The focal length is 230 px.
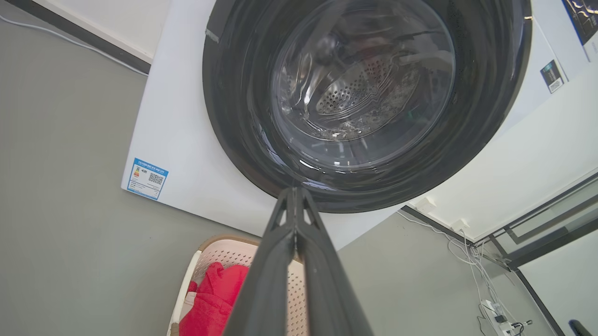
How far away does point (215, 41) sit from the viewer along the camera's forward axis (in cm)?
30.0

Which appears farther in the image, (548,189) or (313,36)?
(548,189)

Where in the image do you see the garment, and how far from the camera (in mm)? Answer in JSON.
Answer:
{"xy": [213, 299], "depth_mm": 403}

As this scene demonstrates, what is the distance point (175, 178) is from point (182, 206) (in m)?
0.097

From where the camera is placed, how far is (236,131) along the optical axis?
0.394 meters

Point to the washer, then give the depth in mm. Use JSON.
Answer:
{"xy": [364, 102], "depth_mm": 429}

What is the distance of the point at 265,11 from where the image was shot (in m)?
0.290

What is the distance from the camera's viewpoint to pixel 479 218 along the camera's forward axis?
4.482 ft

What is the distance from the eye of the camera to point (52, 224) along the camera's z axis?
419 millimetres

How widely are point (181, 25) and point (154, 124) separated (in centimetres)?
18.5

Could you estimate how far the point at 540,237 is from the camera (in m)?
1.493

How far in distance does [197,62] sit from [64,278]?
1.437ft

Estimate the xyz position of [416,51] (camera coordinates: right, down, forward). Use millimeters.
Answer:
(187, -175, 354)

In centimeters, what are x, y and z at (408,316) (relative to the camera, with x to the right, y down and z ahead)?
(40.3, 56.2, 80.5)

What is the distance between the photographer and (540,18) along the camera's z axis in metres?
0.332

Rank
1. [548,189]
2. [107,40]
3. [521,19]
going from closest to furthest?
[521,19] → [107,40] → [548,189]

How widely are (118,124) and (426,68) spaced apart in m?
0.808

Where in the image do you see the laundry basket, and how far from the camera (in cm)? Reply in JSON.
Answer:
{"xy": [224, 254], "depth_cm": 47.1}

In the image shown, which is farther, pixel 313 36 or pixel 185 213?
pixel 185 213

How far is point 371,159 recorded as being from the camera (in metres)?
0.473
